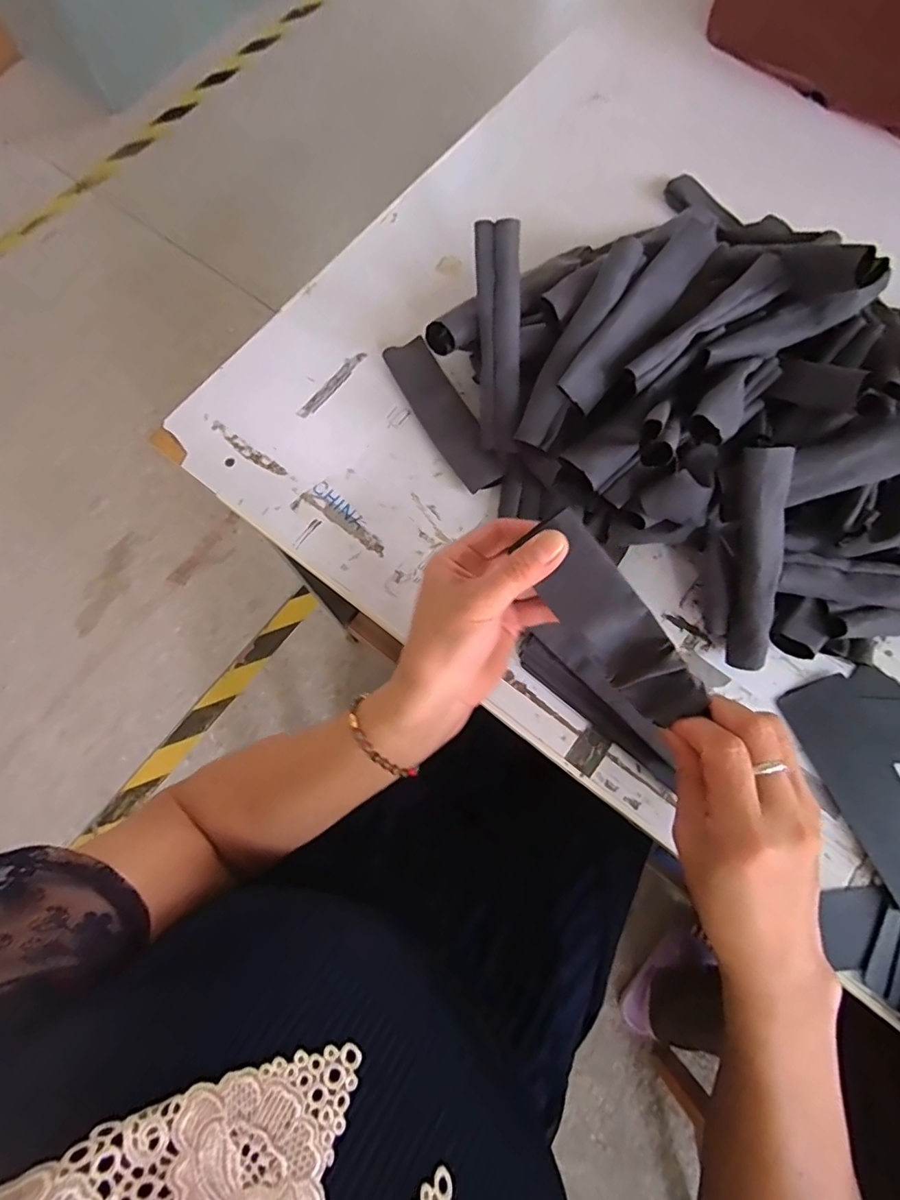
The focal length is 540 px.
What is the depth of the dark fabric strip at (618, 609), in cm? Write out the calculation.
Edges: (535, 526), (683, 719)
True size ≈ 13.6 cm
Apparent size = √((683 - 535)² + (719 - 526)²) = 243 px
Distance from the camera = focal length · true size / apparent size = 540 · 13.6 / 243 = 30.2 cm
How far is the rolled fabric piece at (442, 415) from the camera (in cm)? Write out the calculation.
Edges: (398, 347), (491, 487)
True size ≈ 13.7 cm
Apparent size = √((491 - 398)² + (487 - 347)²) = 168 px
Distance from the camera = focal length · true size / apparent size = 540 · 13.7 / 168 = 44.0 cm
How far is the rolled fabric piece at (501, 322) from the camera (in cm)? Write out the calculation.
Edges: (496, 221), (501, 455)
True size ≈ 17.4 cm
Apparent size = √((501 - 496)² + (455 - 221)²) = 234 px
Distance from the camera = focal length · true size / apparent size = 540 · 17.4 / 234 = 40.2 cm
